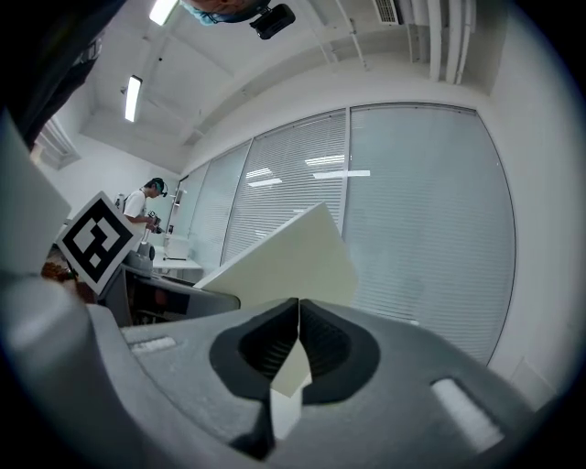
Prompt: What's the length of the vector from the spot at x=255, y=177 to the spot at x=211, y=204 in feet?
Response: 2.8 feet.

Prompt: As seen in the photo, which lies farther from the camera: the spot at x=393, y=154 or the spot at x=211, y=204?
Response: The spot at x=211, y=204.

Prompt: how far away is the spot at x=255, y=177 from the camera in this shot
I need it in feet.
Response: 4.4 feet.

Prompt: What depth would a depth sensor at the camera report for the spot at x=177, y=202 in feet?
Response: 9.6 feet.

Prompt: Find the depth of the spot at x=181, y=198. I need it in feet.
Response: 9.0 feet.

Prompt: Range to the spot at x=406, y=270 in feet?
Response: 1.9 feet.

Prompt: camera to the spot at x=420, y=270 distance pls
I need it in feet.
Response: 1.8 feet.

